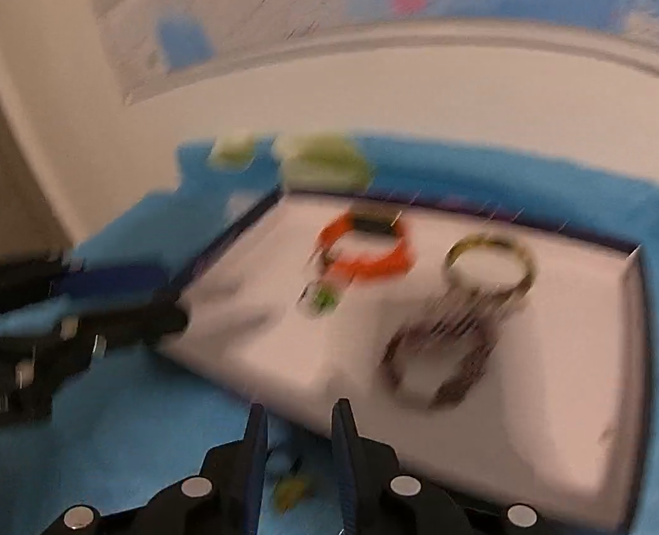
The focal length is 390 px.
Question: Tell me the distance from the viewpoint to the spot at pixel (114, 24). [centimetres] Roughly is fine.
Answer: 45

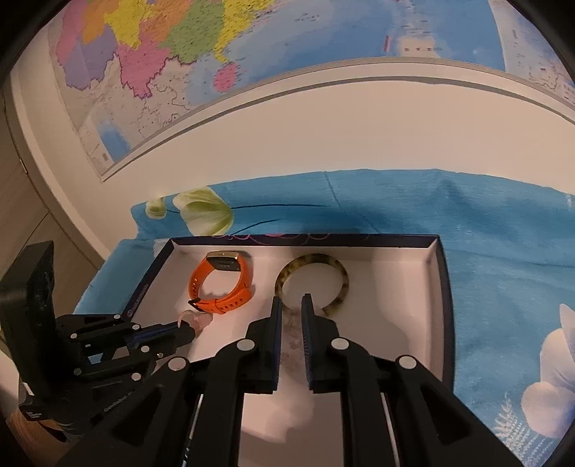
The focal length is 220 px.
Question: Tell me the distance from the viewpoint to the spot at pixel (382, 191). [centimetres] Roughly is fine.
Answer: 19

